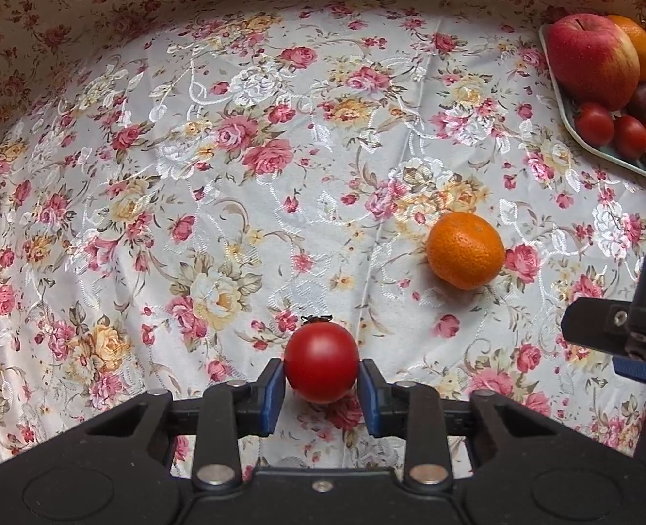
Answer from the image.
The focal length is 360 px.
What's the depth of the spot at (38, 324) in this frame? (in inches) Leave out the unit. 7.2
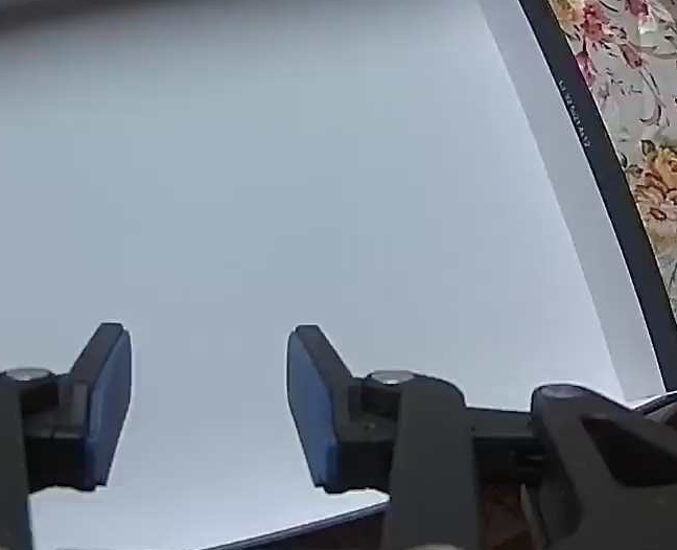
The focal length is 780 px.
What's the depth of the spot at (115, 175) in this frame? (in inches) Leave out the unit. 10.2
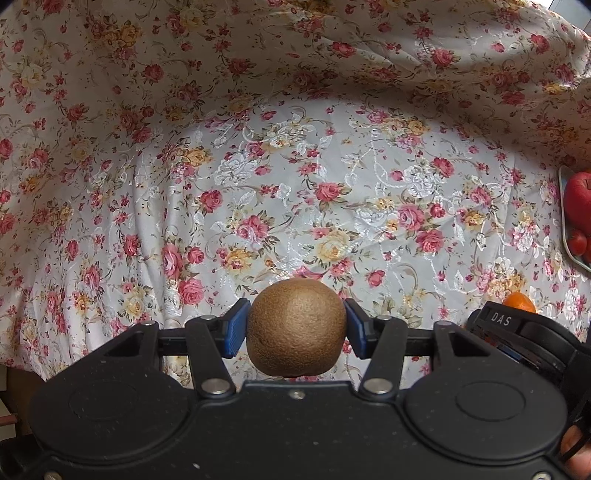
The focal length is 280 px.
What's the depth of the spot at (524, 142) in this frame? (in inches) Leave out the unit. 10.2
